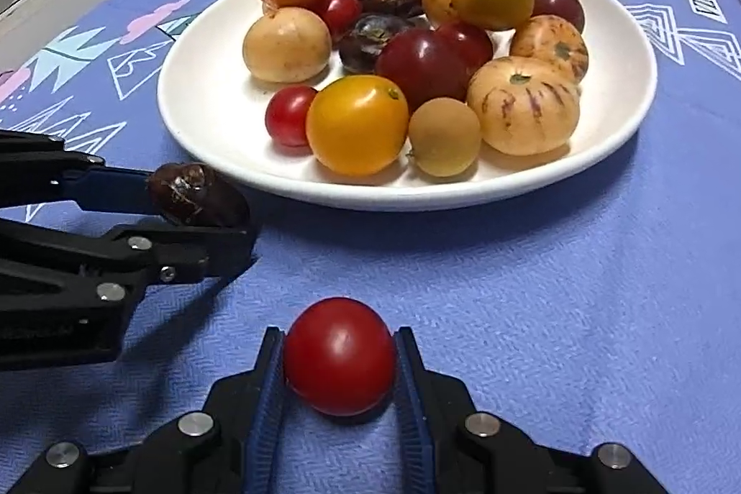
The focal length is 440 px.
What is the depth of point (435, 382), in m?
0.094
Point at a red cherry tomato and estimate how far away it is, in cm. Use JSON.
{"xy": [339, 367], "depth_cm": 10.4}
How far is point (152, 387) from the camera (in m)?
0.139
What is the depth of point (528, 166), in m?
0.156
